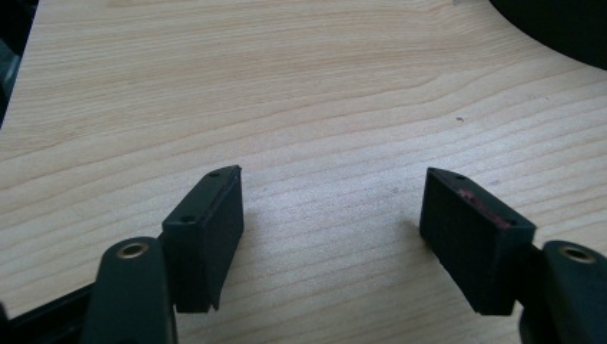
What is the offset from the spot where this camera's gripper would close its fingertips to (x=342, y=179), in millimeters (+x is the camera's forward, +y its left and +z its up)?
(3, -5, 5)

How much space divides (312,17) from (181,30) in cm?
6.9

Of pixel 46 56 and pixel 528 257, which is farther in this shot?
pixel 46 56

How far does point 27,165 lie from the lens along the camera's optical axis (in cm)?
11.8

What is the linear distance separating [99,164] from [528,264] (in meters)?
0.14

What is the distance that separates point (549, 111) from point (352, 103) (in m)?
0.09

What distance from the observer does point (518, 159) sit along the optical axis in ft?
0.40

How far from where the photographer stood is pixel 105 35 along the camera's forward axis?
156 millimetres

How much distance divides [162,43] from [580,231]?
0.19 meters

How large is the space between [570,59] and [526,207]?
0.303ft

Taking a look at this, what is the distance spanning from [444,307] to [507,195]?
1.95 inches

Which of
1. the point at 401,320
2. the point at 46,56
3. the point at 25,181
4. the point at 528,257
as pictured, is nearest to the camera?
the point at 528,257

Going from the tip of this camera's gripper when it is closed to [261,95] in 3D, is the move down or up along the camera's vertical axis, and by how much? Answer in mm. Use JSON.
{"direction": "up", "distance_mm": 41}

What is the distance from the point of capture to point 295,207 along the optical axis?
111 millimetres

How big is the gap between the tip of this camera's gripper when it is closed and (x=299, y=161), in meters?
0.02

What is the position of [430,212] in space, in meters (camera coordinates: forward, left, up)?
(0.088, -0.036, -0.011)

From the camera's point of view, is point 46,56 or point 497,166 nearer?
point 497,166

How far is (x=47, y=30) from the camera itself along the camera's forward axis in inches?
6.15

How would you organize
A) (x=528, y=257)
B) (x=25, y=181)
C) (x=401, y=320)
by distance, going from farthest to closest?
(x=25, y=181) → (x=401, y=320) → (x=528, y=257)

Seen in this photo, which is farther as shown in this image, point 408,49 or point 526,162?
point 408,49

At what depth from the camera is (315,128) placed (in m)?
0.13

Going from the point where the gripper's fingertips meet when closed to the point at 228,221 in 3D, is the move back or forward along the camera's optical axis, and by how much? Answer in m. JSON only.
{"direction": "back", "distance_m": 0.034}

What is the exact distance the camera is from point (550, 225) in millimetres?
108

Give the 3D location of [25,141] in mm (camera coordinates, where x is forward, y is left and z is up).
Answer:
(123, 111, 12)

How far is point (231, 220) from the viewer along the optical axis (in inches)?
3.23

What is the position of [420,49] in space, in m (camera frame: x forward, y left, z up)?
(0.153, -0.058, 0.061)

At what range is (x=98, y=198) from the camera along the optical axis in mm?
111
